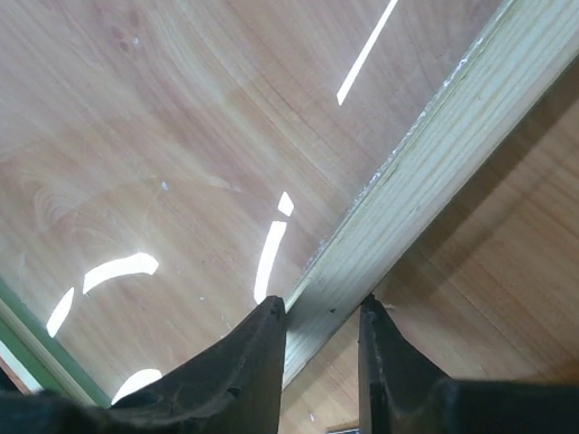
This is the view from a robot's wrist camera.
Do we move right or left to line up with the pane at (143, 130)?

left

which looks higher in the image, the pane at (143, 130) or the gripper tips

the pane at (143, 130)

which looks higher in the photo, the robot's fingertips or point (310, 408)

the robot's fingertips

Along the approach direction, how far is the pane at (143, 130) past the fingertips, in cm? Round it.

7

